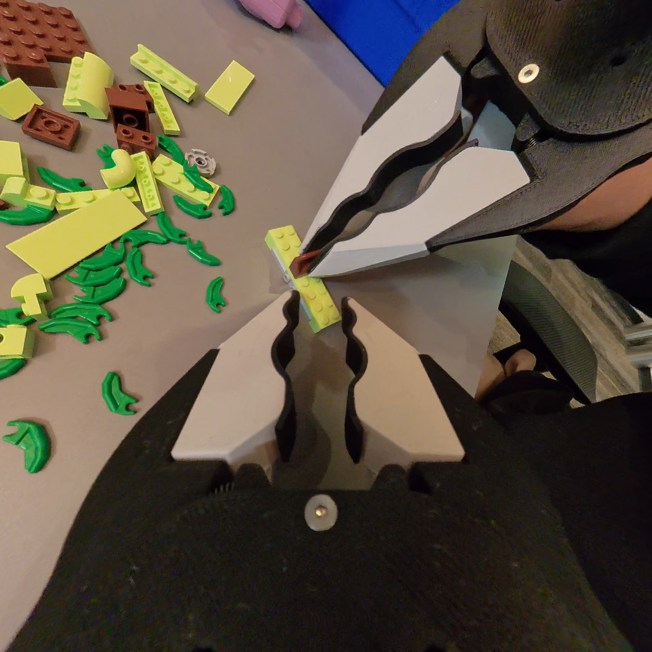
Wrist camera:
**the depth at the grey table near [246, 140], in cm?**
I'd estimate 18.1 cm.

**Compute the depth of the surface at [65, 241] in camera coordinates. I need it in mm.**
114 mm, roughly.

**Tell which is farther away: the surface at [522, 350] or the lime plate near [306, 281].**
The more distant is the surface at [522, 350].

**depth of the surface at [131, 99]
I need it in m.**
Estimated at 0.135 m.

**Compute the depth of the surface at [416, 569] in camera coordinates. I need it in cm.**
Approximately 4.4 cm.

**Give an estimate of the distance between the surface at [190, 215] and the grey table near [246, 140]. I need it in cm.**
Approximately 7.5 cm.

